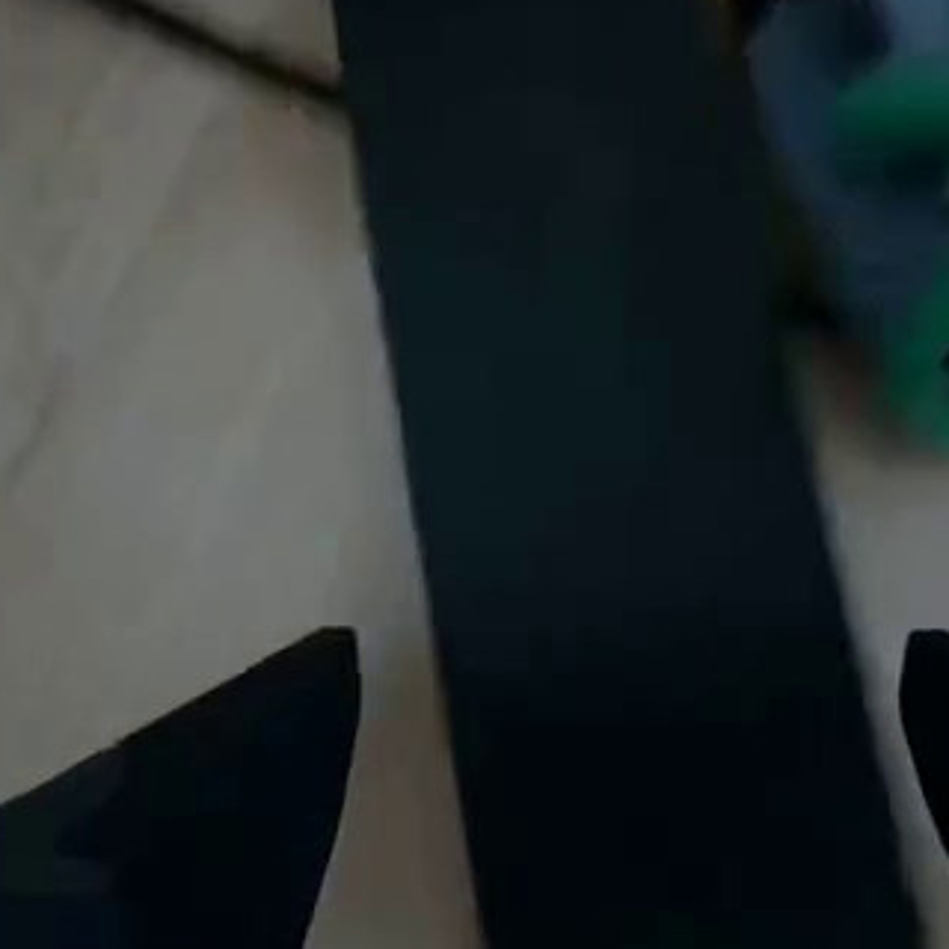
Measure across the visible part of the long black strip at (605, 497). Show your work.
True span ≈ 5.5 cm
Endpoints: (422, 530), (805, 462)
Apparent span = √((805 − 422)² + (530 − 462)²) = 389 px
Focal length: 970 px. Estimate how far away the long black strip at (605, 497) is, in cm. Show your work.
Depth = focal length × true span / apparent span = 970 × 5.5 / 389 = 13.7 cm
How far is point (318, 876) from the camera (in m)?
0.095
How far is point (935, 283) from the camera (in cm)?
11.7
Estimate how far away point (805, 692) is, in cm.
13.2
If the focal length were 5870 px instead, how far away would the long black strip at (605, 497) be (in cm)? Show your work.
Depth = focal length × true span / apparent span = 5870 × 5.5 / 389 = 83.0 cm
